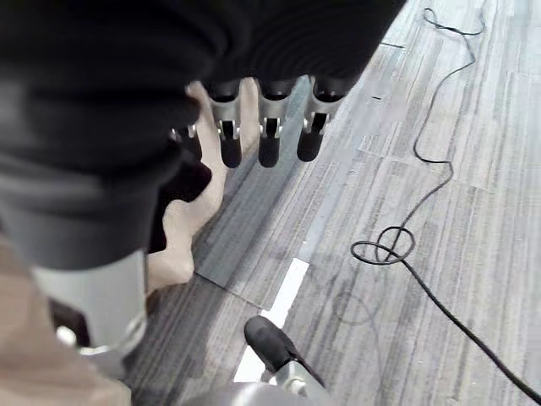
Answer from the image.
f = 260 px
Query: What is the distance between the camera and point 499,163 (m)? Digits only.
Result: 0.70
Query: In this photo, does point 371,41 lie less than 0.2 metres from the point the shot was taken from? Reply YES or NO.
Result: YES
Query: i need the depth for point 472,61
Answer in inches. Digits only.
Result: 34
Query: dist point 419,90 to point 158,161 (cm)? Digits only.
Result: 99
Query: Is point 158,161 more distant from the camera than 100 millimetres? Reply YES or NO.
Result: NO
